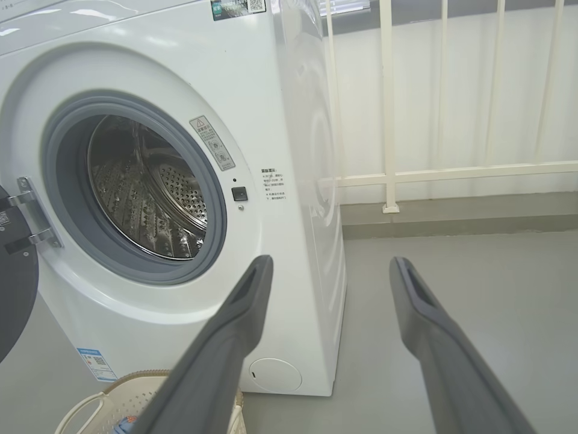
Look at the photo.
Comparing how far pixel (305, 169) and pixel (507, 166) are from the camera, the nearer is pixel (305, 169).
Comparing how far the white railing seen at (480, 169) and pixel (457, 199) are from the camera, the nearer is the white railing seen at (480, 169).
Comparing how far pixel (85, 282) and pixel (91, 18) are from the camera, the nearer is pixel (91, 18).
Comparing how far pixel (480, 257) and pixel (252, 367) are from the camera, the nearer is pixel (252, 367).
From the white railing seen at (480, 169) to pixel (91, 18) it is 123.8 centimeters.
